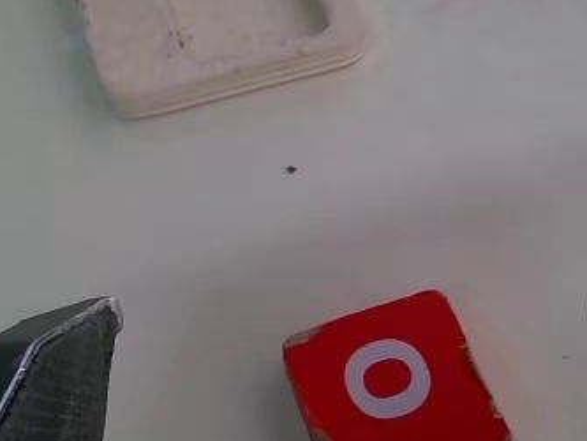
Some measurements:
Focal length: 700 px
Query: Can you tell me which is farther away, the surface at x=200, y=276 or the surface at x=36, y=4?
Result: the surface at x=36, y=4
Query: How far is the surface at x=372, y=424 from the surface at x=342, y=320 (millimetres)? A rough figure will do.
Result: 19 millimeters
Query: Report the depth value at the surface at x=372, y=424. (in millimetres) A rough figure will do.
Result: 111 millimeters
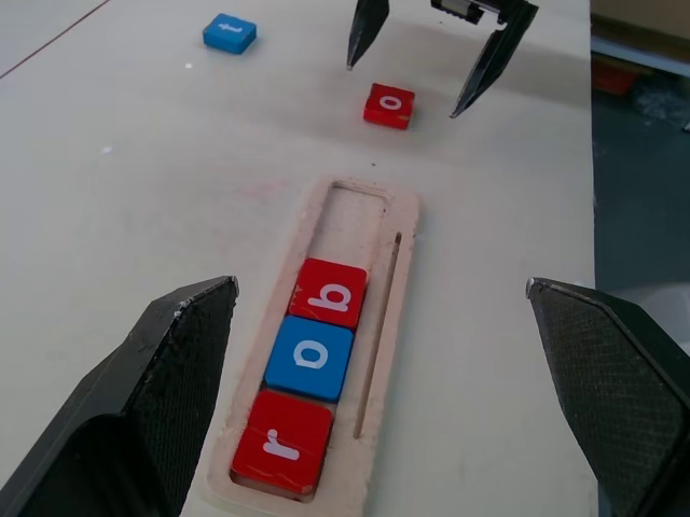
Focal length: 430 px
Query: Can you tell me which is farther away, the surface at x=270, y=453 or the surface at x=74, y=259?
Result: the surface at x=74, y=259
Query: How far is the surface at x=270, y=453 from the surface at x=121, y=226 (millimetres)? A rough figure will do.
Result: 136 millimeters
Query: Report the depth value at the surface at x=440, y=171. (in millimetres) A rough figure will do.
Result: 257 millimeters
